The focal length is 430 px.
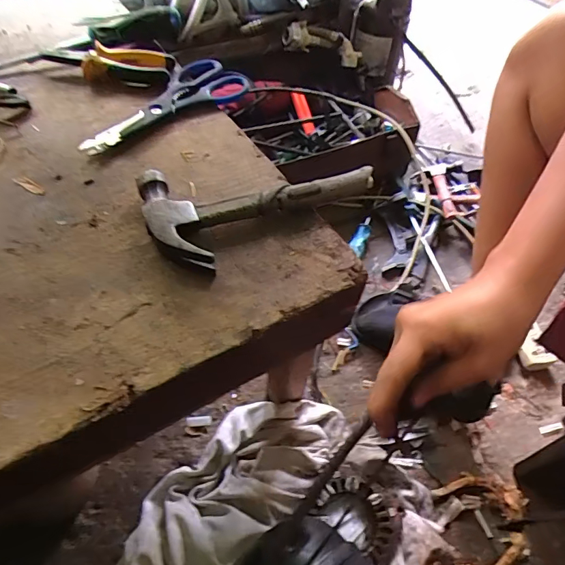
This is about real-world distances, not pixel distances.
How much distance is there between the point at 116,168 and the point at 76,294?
14.0cm

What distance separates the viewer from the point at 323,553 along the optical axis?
38.5 centimetres

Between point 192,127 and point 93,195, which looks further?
point 192,127

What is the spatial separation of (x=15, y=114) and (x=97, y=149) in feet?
0.33

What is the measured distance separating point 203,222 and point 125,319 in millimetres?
100

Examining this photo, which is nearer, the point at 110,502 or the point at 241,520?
the point at 241,520

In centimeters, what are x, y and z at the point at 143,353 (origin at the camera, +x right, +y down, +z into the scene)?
(-9.5, 4.9, 29.8)

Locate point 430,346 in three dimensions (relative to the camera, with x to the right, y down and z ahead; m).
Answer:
(0.097, 0.042, 0.286)

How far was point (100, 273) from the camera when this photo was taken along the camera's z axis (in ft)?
1.11

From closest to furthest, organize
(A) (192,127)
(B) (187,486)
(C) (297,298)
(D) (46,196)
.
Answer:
(C) (297,298) < (D) (46,196) < (A) (192,127) < (B) (187,486)

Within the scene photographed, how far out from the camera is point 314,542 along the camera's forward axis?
0.39 metres

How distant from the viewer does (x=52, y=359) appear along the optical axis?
29.2 cm

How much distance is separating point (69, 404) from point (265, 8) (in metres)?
0.87

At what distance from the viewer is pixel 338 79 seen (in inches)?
36.20

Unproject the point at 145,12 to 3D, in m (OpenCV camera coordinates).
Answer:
(-0.165, -0.325, 0.522)

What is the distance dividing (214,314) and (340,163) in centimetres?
56.7

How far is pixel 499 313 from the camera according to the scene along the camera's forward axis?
0.946 feet

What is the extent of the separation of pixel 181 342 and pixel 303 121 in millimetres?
635

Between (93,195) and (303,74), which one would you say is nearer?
(93,195)

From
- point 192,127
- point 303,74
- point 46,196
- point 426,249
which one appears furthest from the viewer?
point 303,74

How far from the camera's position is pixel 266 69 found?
83.1 centimetres

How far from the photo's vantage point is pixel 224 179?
16.08 inches

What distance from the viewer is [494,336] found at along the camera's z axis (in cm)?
28.5
